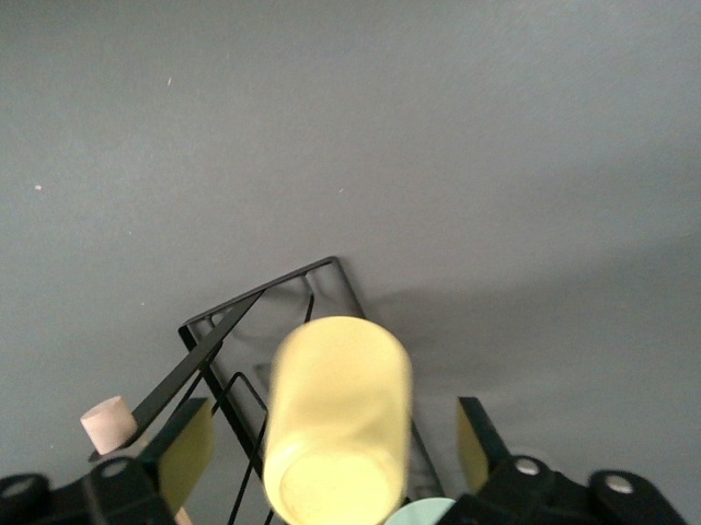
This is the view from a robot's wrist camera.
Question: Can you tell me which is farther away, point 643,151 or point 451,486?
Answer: point 451,486

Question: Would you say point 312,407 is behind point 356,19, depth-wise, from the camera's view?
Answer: No.

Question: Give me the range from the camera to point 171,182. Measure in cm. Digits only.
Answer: 30.1

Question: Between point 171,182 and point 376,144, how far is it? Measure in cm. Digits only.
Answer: 14.8

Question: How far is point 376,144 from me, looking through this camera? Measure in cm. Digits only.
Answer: 28.7

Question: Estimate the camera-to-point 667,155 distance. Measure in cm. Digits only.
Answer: 27.8

